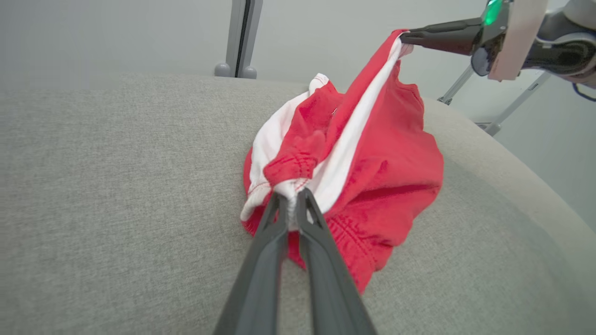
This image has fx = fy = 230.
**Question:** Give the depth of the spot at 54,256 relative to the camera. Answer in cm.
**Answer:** about 10.9 centimeters

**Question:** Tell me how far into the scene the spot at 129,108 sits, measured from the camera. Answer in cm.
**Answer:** about 19.8 centimeters

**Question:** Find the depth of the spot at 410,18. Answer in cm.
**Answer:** about 69.0 centimeters

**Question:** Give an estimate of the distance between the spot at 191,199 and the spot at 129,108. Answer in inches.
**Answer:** about 4.5 inches

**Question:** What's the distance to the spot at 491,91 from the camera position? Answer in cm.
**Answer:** about 113.4 centimeters

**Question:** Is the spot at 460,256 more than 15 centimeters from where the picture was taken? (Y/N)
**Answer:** Y

